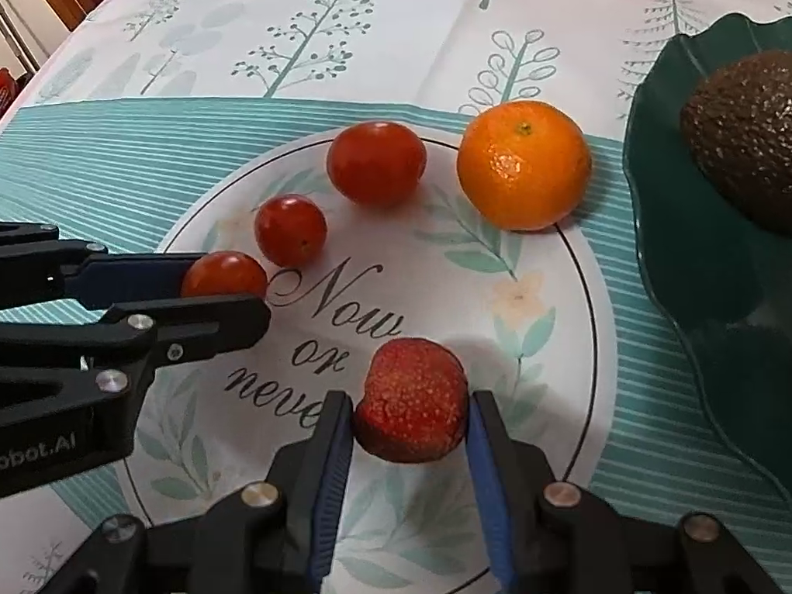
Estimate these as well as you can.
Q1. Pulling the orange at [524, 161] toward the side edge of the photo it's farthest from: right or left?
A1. Left

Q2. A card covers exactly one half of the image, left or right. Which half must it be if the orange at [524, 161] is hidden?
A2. Right

